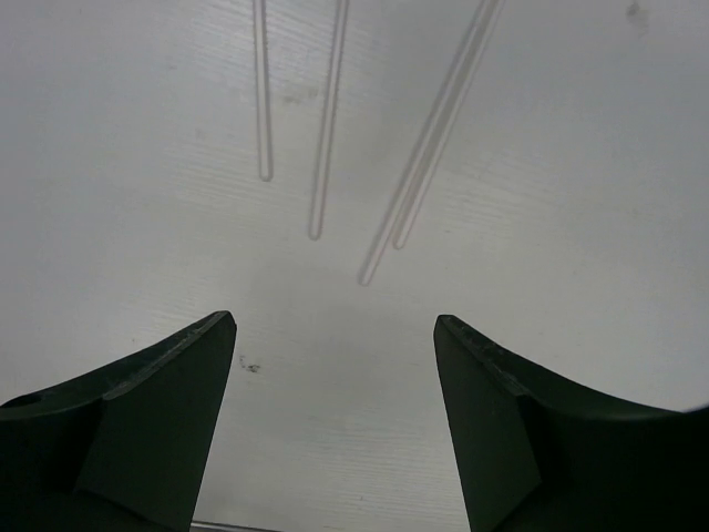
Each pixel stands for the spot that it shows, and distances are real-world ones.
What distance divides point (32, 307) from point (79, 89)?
0.474 ft

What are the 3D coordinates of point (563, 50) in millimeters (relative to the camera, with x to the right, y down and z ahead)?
(141, -148, 284)

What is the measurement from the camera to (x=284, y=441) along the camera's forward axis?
328 millimetres

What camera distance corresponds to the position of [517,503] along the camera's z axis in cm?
7.8

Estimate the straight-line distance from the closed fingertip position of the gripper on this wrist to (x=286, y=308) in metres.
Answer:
0.16

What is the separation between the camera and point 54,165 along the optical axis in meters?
0.27

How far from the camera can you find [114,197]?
0.899 ft

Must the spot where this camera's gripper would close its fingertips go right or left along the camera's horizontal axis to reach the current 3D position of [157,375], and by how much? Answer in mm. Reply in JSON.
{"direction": "left", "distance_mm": 36}

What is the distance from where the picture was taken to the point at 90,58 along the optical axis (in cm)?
25.4

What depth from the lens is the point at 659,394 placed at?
1.171ft

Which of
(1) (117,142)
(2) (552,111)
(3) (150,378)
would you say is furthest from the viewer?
(2) (552,111)

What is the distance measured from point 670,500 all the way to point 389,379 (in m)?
0.29

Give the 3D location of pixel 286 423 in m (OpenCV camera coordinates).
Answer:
(-0.048, 0.114, 0.325)

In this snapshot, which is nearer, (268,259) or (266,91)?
(266,91)

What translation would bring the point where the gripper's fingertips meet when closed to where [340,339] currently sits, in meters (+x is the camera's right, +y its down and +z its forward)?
(-0.002, 0.031, 0.165)

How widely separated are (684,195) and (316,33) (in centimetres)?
28.9

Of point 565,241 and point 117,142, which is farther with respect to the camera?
point 565,241

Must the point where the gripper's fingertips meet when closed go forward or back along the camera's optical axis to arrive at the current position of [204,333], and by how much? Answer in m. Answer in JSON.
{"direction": "back", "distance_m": 0.028}

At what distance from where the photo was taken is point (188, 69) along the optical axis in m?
0.26

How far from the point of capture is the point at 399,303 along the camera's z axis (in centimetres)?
31.3

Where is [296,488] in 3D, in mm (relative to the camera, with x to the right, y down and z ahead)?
(-43, 170, 339)

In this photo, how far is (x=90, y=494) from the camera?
70 millimetres

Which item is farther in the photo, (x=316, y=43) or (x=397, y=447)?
(x=397, y=447)

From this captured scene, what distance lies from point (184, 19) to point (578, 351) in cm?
36.1

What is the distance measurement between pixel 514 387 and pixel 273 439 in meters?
0.28

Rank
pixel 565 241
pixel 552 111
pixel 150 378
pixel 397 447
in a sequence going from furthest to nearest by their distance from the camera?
pixel 397 447 → pixel 565 241 → pixel 552 111 → pixel 150 378

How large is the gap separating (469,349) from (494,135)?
0.23m
